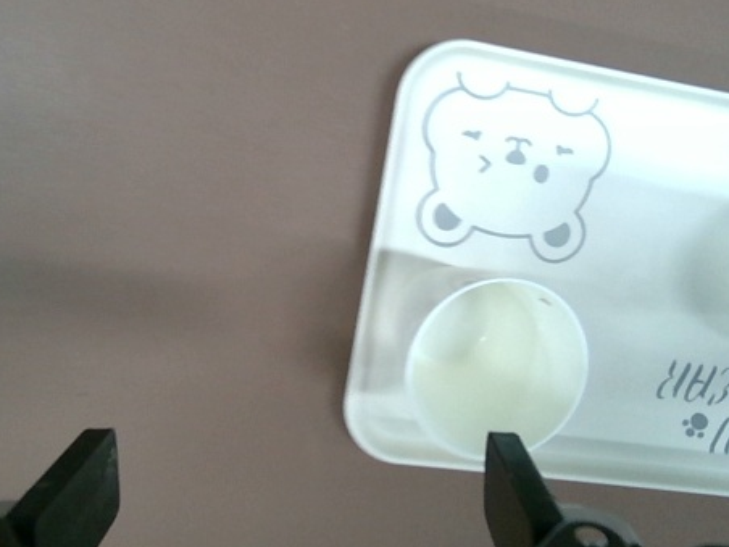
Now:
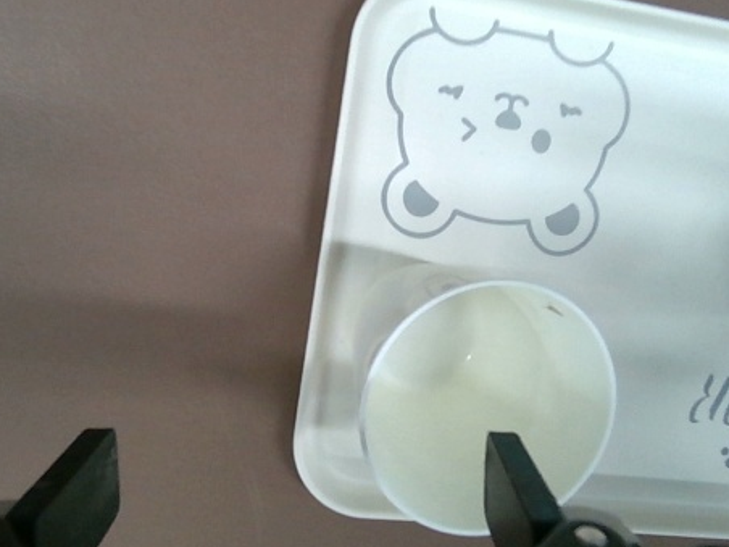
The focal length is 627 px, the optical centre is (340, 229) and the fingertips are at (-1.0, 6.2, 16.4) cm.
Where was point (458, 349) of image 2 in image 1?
[474, 332]
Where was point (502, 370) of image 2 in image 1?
[506, 350]
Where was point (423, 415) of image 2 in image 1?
[446, 385]
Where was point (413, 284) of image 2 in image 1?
[441, 282]
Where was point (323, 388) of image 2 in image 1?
[368, 362]
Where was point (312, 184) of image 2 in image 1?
[363, 203]
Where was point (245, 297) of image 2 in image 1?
[310, 290]
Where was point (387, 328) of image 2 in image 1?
[420, 316]
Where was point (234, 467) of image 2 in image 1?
[297, 423]
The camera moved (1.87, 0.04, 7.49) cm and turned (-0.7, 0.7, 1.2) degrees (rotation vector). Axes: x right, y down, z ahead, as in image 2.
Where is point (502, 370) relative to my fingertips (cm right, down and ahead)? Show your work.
In image 1: (506, 350)
Lens distortion: small
Without the rotation = (506, 350) rotated by (0.7, -0.7, -1.2) degrees = (500, 338)
Shift in y = 338 − 370 = -32 px
Pixels from centre = 338 − 229 = 109 px
Depth = (focal length × move down − pixels from centre × move ahead) / shift = (627 × 0.04 − 109 × 7.49) / (-32) = (25.08 − 816.41) / (-32) = -791.33 / (-32) = 24.7 cm
Right of the camera = (x − centre x) × depth / focal length = (502 − 340) × 24.7 / 627 = 6.4 cm
Down from the camera = (y − centre y) × depth / focal length = (370 − 229) × 24.7 / 627 = 5.6 cm
Offset = (right, down, depth) − fingertips = (6.4, 5.6, 24.7) − (-1.0, 6.2, 16.4) = (7.4, -0.6, 8.3) cm
Would the fingertips close on that exact spot? no
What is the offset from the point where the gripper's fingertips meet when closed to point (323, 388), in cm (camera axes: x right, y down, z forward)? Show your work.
In image 1: (368, 362)
Lens distortion: small
Without the rotation = (368, 362) rotated by (0.7, -0.7, -1.2) degrees = (363, 353)
Shift in x = 363 − 323 = 40 px
Pixels from centre = 363 − 340 = 23 px
Depth = (focal length × move right − pixels from centre × move ahead) / shift = (627 × 1.87 − 23 × 7.49) / 40 = (1172.49 − 172.27) / 40 = 1000.22 / 40 = 25.0 cm
Right of the camera = (x − centre x) × depth / focal length = (323 − 340) × 25.0 / 627 = -0.7 cm
Down from the camera = (y − centre y) × depth / focal length = (388 − 229) × 25.0 / 627 = 6.3 cm
Offset = (right, down, depth) − fingertips = (-0.7, 6.3, 25.0) − (-1.0, 6.2, 16.4) = (0.3, 0.1, 8.6) cm
Would the fingertips close on that exact spot? no
